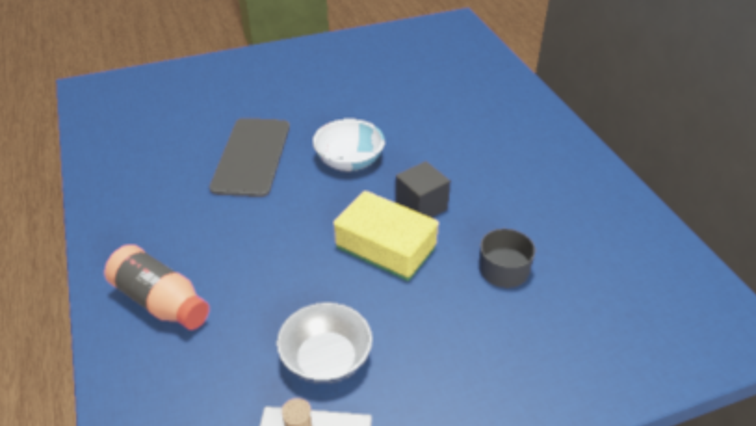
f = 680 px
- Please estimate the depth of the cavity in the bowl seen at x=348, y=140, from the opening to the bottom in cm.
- Approximately 2.1cm.
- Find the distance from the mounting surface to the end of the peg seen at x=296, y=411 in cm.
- Approximately 3.0cm.
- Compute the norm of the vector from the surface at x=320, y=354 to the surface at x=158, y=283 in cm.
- Approximately 17.2cm.
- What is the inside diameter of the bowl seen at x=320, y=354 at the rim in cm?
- Approximately 8.4cm.
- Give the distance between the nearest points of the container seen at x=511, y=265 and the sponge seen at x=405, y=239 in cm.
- Approximately 5.0cm.
